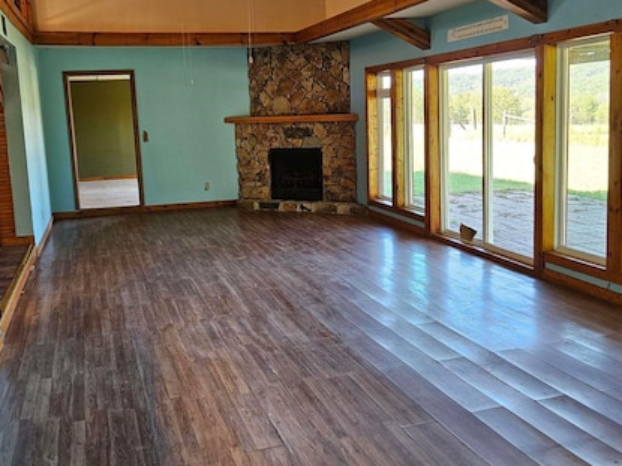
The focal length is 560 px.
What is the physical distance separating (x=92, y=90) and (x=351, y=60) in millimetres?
7517

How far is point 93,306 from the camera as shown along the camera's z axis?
457cm

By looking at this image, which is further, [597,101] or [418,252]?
[418,252]

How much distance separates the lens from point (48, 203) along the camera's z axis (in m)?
7.88

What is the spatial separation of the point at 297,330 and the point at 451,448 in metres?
1.57

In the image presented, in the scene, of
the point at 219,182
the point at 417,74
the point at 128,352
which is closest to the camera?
the point at 128,352

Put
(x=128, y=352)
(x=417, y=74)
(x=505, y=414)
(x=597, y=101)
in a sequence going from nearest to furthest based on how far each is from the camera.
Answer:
(x=505, y=414) → (x=128, y=352) → (x=597, y=101) → (x=417, y=74)

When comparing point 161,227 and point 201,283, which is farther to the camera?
point 161,227

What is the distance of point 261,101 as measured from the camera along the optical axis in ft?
29.3

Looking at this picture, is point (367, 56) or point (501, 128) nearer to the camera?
point (501, 128)

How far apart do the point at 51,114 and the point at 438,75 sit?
5.60 meters

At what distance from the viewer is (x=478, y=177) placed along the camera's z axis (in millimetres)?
6085

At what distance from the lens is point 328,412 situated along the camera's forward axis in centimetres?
296

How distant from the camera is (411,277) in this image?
5.22 meters

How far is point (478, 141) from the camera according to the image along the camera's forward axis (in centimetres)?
603

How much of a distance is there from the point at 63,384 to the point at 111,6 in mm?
6368

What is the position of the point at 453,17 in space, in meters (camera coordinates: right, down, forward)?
(1.50, -2.29, 5.94)

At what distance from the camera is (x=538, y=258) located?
5.20 meters

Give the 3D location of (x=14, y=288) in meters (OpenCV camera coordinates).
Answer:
(-2.48, 0.46, 4.57)

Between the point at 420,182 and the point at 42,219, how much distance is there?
4796 mm

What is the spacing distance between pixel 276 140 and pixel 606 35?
5297 millimetres

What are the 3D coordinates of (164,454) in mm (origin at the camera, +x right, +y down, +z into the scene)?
(-673, 1002, 2600)

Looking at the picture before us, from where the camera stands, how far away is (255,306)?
4529mm
